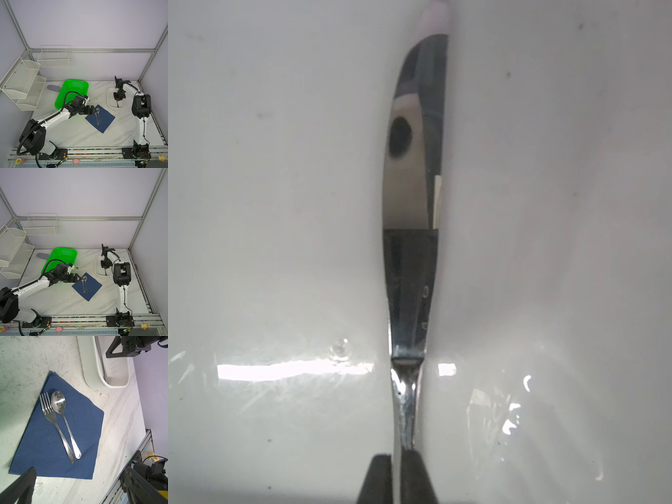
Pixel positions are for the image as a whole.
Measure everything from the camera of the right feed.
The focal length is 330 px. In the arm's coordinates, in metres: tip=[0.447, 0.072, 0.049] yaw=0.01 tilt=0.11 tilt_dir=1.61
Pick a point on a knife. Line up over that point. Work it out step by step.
Knife: at (412, 280)
Spot straight below the gripper: (389, 404)
Offset right in the picture ≈ 0.006 m
Offset up in the picture ≈ 0.046 m
Picture right, in the arm's axes = (cos(yaw), sin(yaw)) = (cos(0.01), sin(0.01)) = (1.000, 0.010)
Picture up, in the arm's axes = (-sin(yaw), cos(yaw)) = (-0.010, 1.000)
Move = offset right * picture right + offset up * picture up = 0.006 * (1.000, 0.010) + 0.046 * (-0.010, 1.000) = (0.006, 0.046) m
Goal = tip + move = (0.447, 0.072) + (0.006, 0.046) = (0.453, 0.118) m
Length of the move = sqrt(0.006^2 + 0.046^2) = 0.046 m
Lined up already (within 0.02 m)? 0.046 >= 0.02, so no
